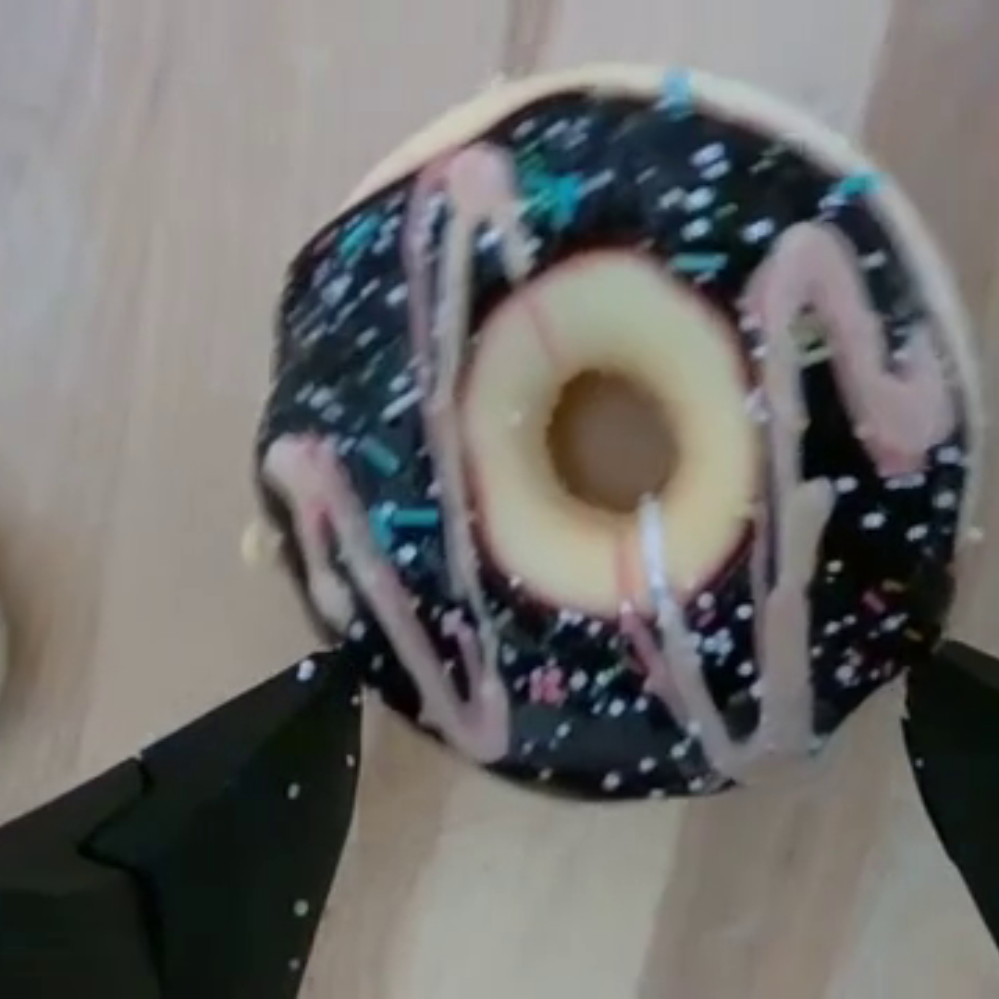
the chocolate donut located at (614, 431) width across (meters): 0.076
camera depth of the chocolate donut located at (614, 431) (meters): 0.100
